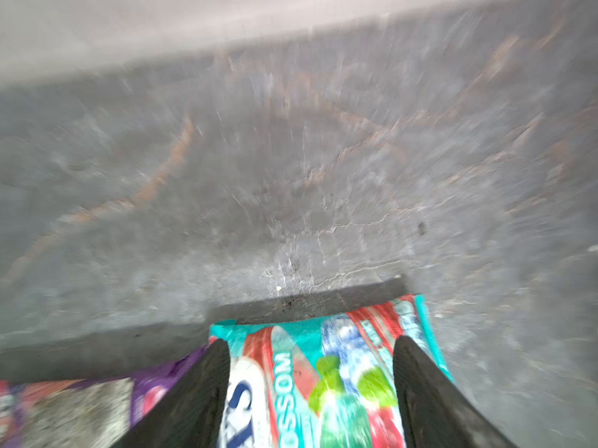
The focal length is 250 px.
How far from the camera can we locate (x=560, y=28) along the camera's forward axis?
193 millimetres

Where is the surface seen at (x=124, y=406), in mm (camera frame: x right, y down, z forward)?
(-99, 97, 154)

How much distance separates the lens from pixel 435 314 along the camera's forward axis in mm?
175

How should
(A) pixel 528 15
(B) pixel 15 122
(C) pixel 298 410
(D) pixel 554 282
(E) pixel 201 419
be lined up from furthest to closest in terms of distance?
1. (B) pixel 15 122
2. (A) pixel 528 15
3. (D) pixel 554 282
4. (C) pixel 298 410
5. (E) pixel 201 419

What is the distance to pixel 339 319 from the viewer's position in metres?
0.17

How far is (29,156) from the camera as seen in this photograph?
213mm

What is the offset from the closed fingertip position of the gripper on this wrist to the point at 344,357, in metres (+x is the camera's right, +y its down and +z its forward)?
(0.023, 0.027, 0.055)

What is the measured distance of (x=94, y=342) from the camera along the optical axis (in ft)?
0.63

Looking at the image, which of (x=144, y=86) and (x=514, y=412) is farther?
(x=144, y=86)

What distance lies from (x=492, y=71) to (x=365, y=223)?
16.0cm

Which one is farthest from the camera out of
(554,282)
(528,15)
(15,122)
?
(15,122)

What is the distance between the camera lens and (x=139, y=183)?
0.666 ft

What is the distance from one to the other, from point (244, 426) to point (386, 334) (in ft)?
0.31

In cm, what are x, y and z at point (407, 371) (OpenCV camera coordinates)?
(3.6, 4.5, 8.3)

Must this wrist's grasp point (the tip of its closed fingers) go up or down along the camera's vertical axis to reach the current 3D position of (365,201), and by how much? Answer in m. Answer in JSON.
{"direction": "up", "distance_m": 0.063}

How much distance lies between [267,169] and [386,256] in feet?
0.36

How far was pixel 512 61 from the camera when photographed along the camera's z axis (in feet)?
0.63

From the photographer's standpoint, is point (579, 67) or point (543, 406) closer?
point (543, 406)

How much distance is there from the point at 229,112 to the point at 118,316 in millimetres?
166

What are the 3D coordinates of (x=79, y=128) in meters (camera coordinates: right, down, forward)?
(-0.180, -0.074, 0.213)

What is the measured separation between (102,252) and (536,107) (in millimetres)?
354

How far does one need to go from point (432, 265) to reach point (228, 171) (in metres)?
0.17

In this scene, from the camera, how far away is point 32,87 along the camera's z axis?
0.730 feet

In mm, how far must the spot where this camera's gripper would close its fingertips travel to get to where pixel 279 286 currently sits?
91

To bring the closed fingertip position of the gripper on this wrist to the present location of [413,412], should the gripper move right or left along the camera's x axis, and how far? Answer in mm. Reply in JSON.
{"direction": "right", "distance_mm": 33}

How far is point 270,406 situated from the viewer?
0.15 meters

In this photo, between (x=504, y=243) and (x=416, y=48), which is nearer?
(x=504, y=243)
